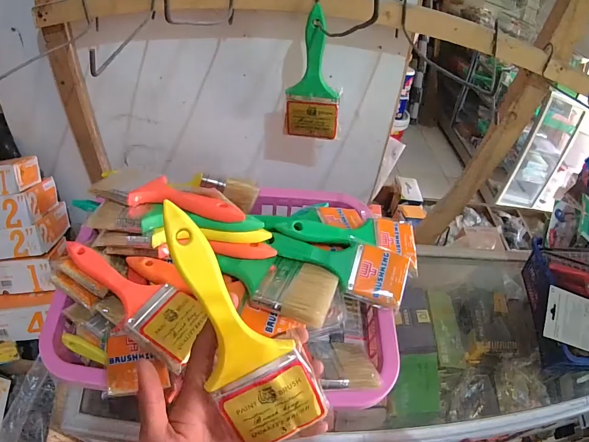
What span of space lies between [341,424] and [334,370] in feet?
1.167

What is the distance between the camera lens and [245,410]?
0.239m

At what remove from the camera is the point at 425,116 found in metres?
3.271

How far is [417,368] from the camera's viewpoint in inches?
26.12

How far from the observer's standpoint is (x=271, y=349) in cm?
24.4

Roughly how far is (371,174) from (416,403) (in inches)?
17.28

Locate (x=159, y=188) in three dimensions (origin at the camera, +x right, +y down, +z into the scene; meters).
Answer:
(-0.155, -0.040, 0.411)

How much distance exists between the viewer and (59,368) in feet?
1.051

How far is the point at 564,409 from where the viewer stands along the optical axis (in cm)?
46.8

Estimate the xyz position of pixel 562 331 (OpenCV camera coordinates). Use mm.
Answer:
(454, 162, 478)

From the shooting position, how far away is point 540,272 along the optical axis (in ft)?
1.935

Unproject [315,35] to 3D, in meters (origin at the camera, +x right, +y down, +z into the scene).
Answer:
(0.031, -0.231, 0.419)

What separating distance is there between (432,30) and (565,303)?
478mm

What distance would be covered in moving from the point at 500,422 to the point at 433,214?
1.454 ft

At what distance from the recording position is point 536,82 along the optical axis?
465mm

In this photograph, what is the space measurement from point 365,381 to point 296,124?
0.350 metres

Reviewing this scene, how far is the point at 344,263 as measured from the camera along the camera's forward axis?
424 millimetres
